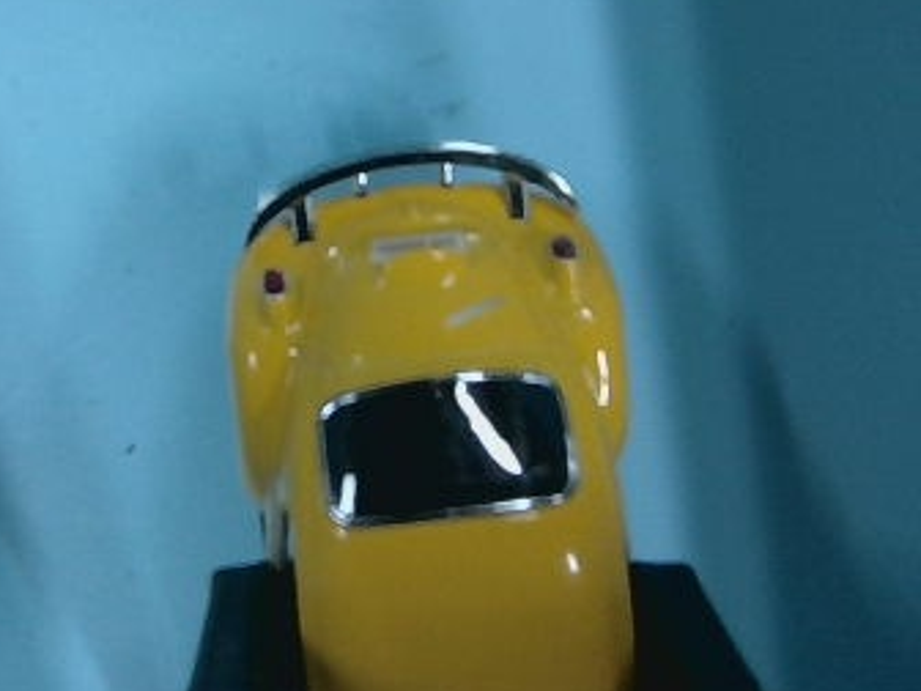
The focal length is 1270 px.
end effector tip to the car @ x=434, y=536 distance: 1.3 in
